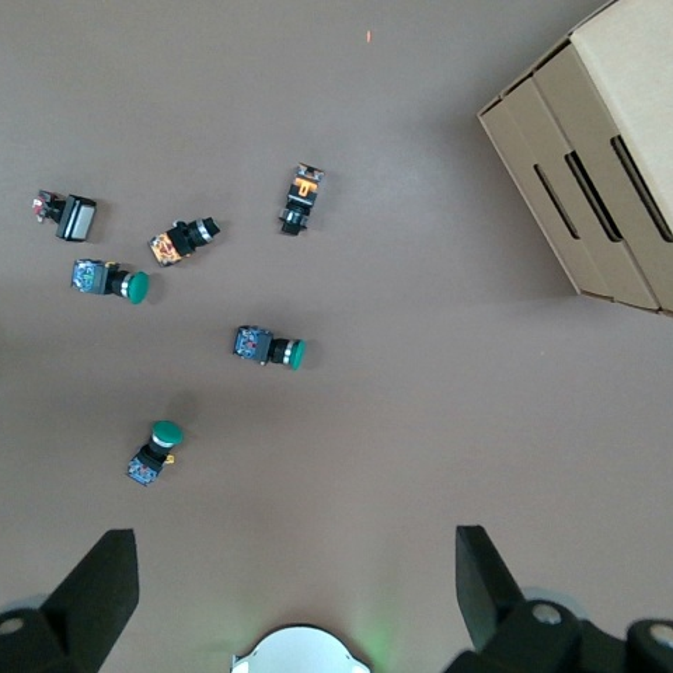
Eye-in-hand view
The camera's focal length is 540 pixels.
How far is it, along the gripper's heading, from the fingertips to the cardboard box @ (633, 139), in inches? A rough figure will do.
9 in
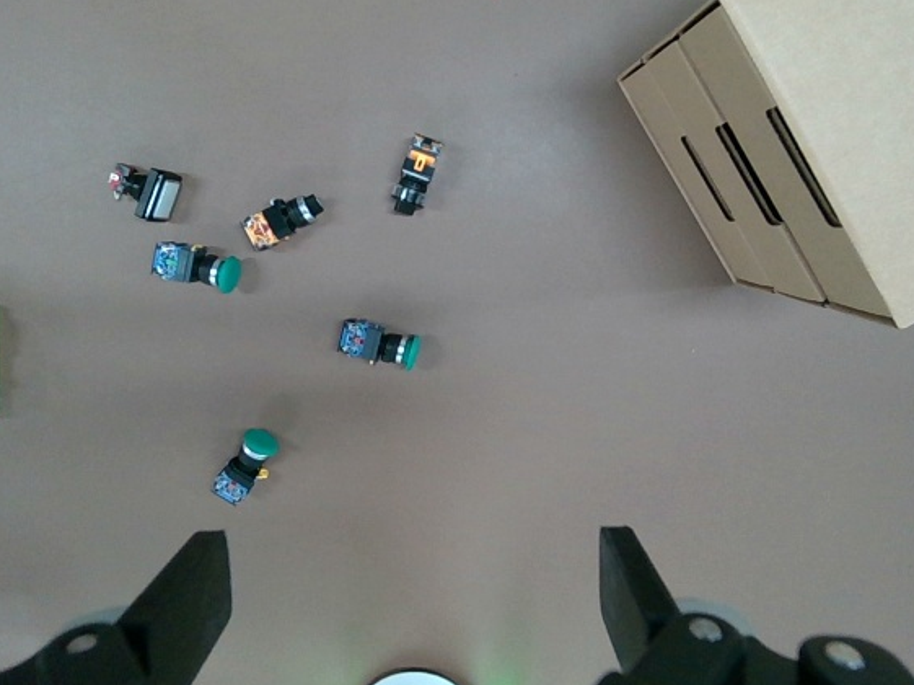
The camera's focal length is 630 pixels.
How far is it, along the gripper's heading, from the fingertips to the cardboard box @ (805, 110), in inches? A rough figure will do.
9 in
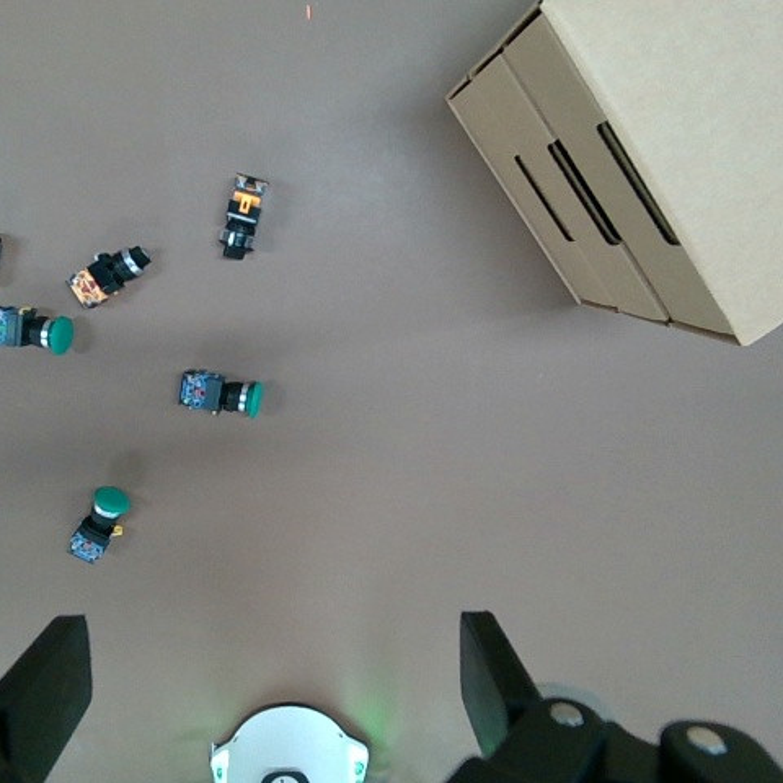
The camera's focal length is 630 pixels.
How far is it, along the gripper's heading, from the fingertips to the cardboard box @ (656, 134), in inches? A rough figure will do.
9 in
